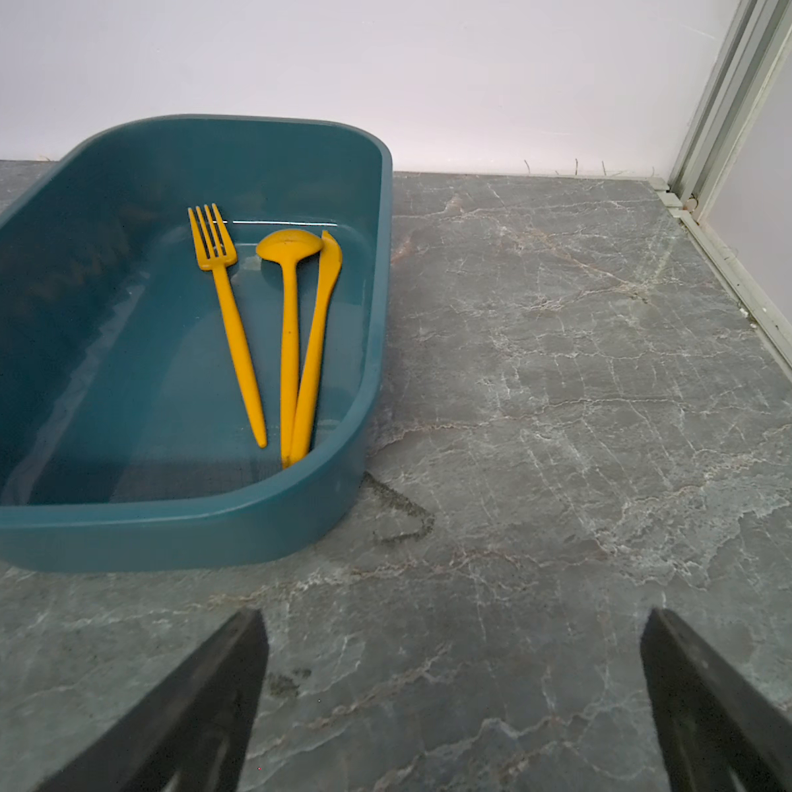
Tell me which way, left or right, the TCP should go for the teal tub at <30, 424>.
Left, I think.
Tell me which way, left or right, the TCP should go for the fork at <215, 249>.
Left, I think.
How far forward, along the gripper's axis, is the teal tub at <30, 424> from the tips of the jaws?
10.7 cm or so.
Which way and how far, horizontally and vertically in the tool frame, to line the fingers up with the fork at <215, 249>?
Move the gripper 14.8 cm to the left and 3.1 cm up.
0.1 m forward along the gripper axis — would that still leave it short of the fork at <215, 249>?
yep
